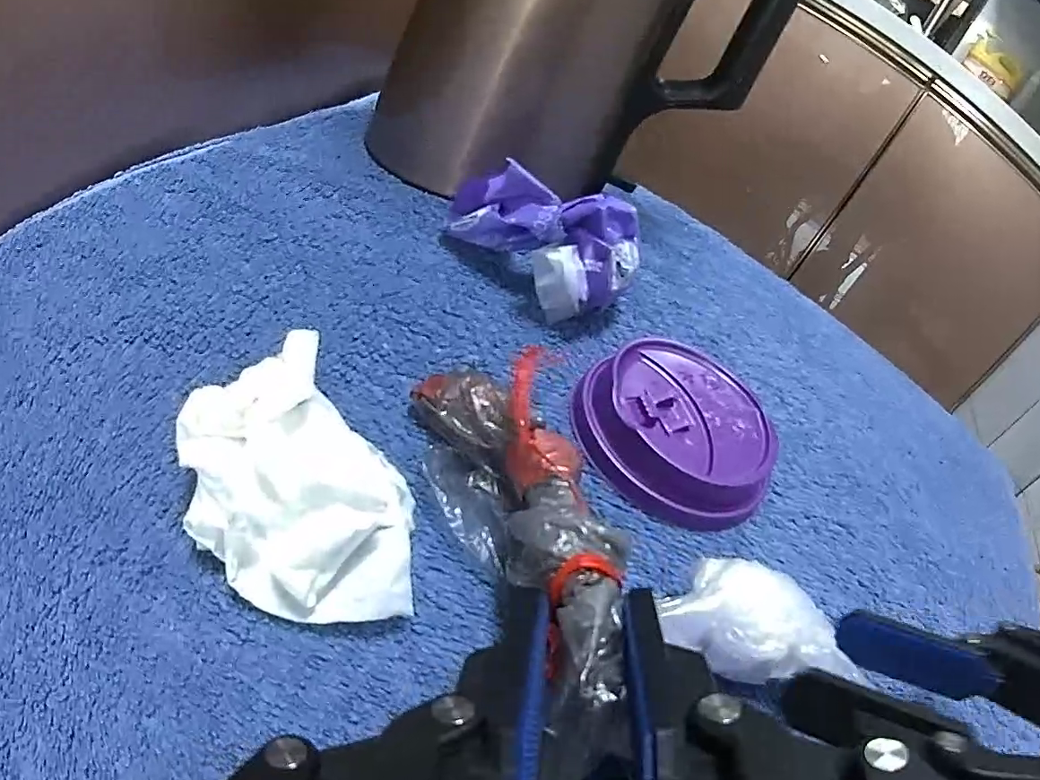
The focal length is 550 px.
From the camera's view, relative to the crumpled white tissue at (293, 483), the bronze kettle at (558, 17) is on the right.
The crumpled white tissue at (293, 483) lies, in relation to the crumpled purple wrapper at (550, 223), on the left side of it in the image.
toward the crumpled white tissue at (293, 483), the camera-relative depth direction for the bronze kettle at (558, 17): closer
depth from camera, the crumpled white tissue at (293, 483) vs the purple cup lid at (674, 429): closer
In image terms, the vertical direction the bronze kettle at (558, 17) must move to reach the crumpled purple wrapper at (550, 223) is down.
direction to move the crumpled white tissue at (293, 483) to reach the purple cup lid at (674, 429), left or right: right
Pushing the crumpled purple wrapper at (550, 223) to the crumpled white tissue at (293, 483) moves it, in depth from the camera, closer
